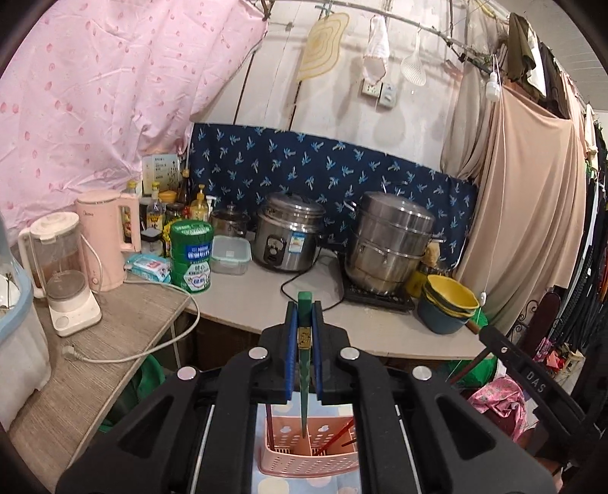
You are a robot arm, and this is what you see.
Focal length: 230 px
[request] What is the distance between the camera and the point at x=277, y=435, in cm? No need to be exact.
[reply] 27cm
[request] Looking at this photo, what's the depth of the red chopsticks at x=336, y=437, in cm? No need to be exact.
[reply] 28cm
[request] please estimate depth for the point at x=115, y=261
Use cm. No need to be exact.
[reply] 46cm
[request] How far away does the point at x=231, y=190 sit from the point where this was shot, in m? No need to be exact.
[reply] 1.07m
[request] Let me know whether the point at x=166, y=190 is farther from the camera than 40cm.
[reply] yep
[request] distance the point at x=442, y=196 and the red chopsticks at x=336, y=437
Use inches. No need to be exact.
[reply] 42in
